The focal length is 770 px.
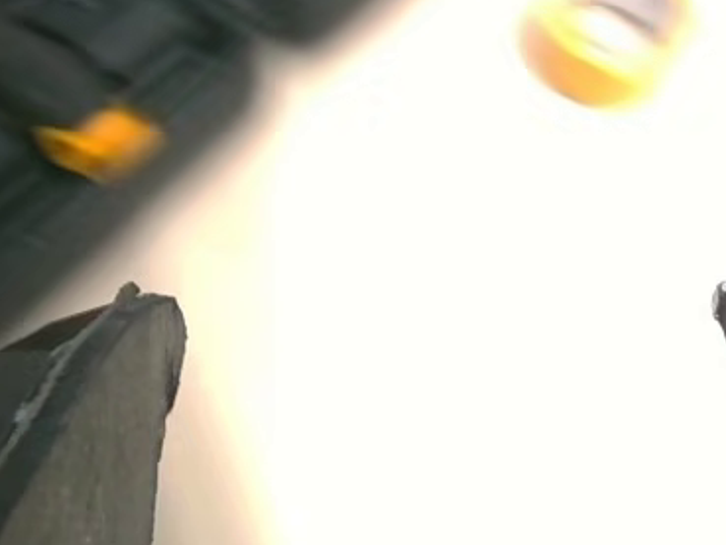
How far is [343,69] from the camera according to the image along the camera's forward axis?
239 millimetres

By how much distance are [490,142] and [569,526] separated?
10.9cm

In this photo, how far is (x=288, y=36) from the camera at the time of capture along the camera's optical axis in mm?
234

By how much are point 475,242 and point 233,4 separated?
97mm

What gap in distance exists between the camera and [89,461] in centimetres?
7.2

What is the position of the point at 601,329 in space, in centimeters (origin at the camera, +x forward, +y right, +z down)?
(20.6, 6.4, 1.5)

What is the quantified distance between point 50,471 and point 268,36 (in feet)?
0.571

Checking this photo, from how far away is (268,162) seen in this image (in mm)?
227

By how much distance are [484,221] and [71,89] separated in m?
0.118

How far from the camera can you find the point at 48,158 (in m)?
0.214

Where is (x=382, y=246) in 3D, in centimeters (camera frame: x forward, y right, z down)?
(21.7, 0.6, -0.7)

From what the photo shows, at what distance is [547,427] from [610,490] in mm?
21

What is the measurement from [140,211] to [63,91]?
0.038 metres

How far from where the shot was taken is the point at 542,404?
7.82 inches

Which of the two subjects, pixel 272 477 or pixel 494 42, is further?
pixel 494 42

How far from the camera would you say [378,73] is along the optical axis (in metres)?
0.238

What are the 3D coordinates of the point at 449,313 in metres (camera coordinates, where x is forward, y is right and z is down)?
(0.209, 0.024, 0.011)

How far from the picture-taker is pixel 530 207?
0.220 meters

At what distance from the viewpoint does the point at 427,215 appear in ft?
0.722
